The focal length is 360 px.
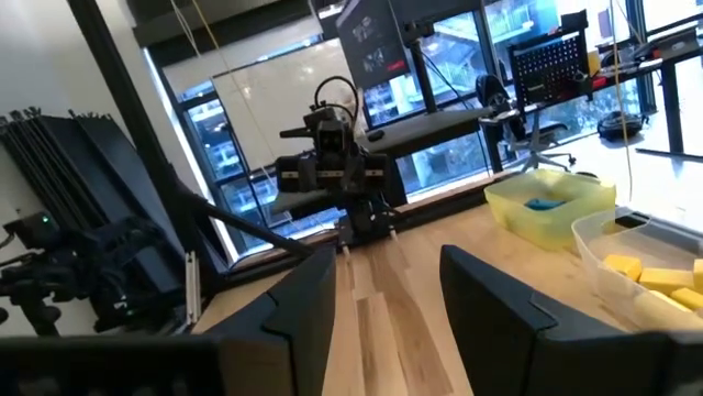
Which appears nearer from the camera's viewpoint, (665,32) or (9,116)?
(9,116)

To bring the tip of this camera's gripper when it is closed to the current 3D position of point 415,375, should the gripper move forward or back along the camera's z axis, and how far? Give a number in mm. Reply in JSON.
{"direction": "forward", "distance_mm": 269}

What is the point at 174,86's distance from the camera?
131.28 inches

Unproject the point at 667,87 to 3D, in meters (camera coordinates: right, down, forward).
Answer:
(2.670, -0.962, 3.041)

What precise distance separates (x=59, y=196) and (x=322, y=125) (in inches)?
98.54

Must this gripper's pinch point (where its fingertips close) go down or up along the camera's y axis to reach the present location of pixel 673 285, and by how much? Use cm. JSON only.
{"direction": "down", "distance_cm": 6.8}

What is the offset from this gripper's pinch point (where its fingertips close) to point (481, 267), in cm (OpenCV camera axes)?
(2.0, -0.2, -2.2)

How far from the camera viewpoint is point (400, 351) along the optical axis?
16.57 inches

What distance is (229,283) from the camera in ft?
2.605

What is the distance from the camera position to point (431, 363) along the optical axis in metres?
0.388

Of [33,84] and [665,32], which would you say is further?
[665,32]

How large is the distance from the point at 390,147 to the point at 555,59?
196.2 cm

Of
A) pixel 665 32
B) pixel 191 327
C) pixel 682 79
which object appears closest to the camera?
pixel 191 327

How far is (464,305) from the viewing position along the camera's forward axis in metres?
0.086

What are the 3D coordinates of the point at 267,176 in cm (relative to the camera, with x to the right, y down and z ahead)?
(-88.8, -22.4, 352.8)

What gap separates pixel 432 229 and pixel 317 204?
19.69 inches

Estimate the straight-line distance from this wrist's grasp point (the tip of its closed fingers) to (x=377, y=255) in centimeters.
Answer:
60.7

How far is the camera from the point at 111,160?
2.724m

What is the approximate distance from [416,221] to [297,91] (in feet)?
9.040

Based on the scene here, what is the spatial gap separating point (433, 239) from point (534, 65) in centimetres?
226.6

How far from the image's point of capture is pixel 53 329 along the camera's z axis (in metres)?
0.623

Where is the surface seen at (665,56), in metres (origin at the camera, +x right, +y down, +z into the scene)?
(2.198, -1.018, 2.523)

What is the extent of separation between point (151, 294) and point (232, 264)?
0.678 ft

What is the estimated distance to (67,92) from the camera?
263.5 centimetres

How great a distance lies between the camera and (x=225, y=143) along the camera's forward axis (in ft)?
11.342

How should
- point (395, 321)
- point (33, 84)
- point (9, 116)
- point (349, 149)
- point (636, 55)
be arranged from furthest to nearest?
point (636, 55) > point (33, 84) > point (9, 116) > point (349, 149) > point (395, 321)

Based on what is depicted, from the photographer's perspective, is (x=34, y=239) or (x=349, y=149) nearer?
(x=349, y=149)
